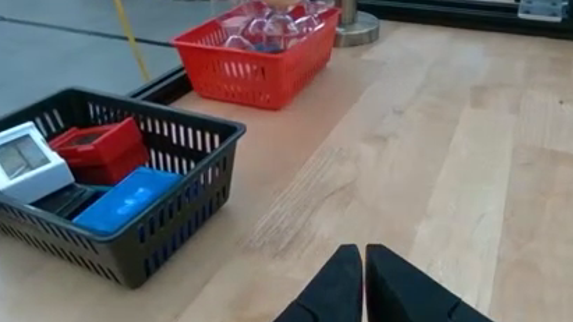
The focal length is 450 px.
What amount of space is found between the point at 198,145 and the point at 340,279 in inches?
8.81

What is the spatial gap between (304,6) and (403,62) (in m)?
0.125

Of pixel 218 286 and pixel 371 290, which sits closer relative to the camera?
pixel 371 290

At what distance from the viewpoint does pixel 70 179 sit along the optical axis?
0.267 metres

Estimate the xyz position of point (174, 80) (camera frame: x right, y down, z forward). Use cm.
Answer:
(-10.4, -7.5, 43.6)

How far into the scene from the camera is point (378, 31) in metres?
0.550

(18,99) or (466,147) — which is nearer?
(466,147)

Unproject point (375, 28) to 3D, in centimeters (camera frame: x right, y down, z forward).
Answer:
(10.8, -15.9, 54.4)

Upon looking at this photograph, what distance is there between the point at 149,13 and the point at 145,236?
3642 mm

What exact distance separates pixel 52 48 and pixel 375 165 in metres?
3.172

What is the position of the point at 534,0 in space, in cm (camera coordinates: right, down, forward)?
(32.8, -21.1, 58.1)

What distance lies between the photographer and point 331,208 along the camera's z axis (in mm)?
289

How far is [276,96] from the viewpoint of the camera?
40.1 centimetres

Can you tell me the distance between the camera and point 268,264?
24.9 centimetres

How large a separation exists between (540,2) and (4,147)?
24.15 inches

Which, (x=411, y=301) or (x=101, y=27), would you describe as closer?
(x=411, y=301)

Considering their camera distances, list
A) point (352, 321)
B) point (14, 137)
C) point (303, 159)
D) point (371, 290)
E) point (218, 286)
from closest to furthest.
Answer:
point (352, 321) < point (371, 290) < point (218, 286) < point (14, 137) < point (303, 159)

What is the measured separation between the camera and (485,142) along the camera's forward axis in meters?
0.345

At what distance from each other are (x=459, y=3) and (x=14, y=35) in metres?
3.427

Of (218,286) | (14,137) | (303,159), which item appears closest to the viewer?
(218,286)

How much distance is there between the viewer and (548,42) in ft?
1.706

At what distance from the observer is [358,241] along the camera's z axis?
0.854 ft

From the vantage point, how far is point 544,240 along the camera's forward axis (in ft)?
0.826
